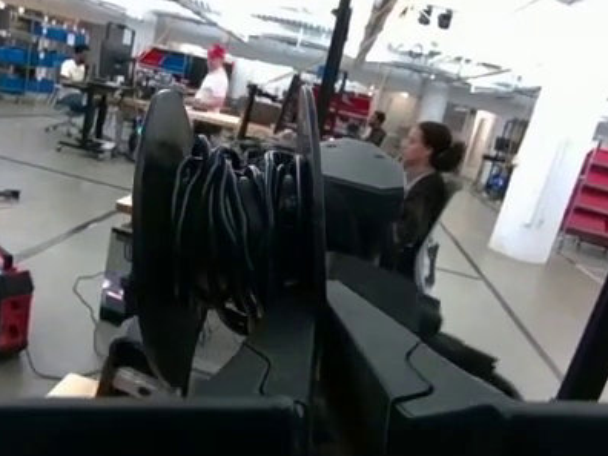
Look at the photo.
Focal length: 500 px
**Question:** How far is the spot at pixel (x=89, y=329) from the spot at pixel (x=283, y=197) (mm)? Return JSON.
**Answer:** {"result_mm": 2660}

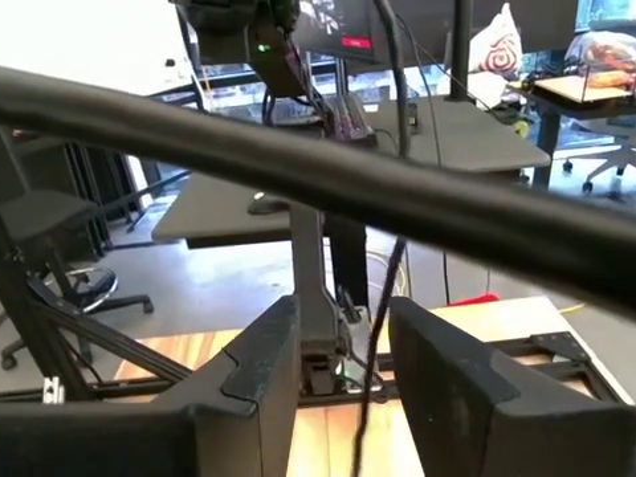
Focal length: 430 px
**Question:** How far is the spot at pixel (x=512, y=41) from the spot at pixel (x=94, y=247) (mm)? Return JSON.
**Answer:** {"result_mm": 2892}

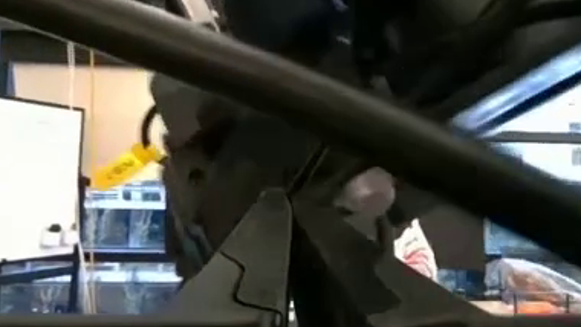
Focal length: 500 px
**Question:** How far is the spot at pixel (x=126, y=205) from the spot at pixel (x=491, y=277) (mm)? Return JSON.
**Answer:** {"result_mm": 2128}

